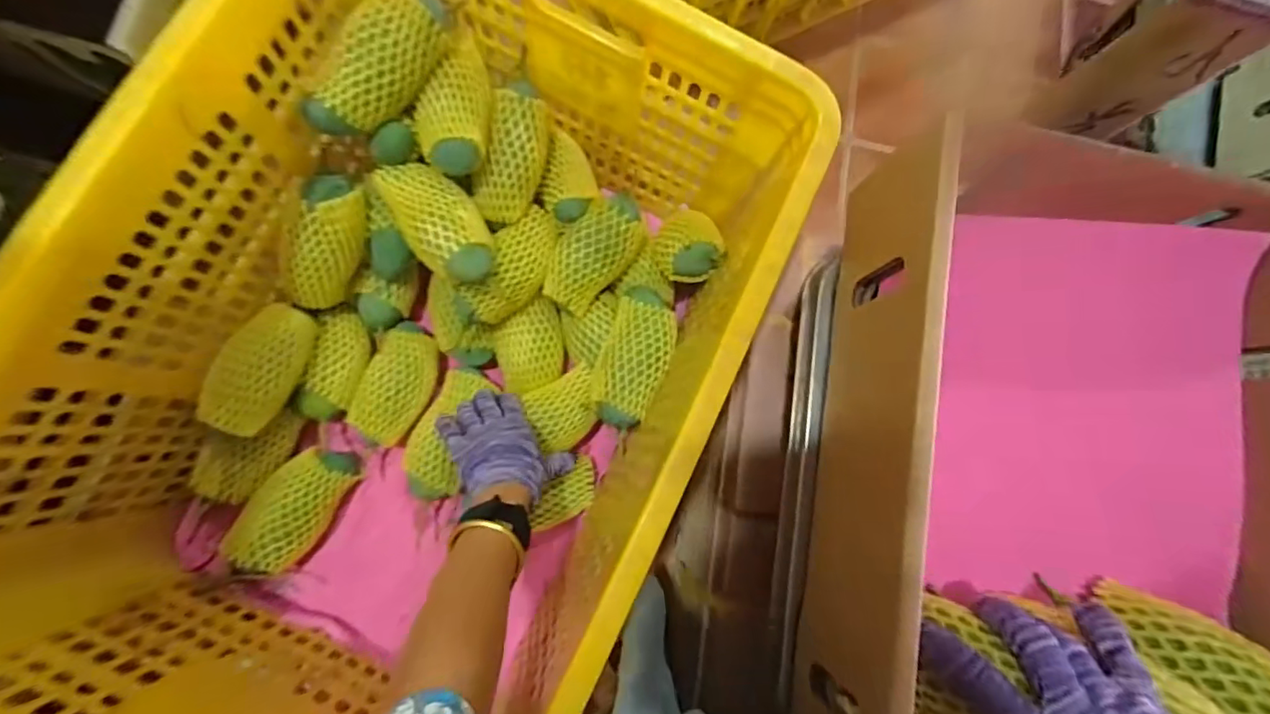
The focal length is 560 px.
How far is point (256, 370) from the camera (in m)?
0.494
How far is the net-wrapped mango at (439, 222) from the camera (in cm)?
51.6
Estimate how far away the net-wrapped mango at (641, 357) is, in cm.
56.2
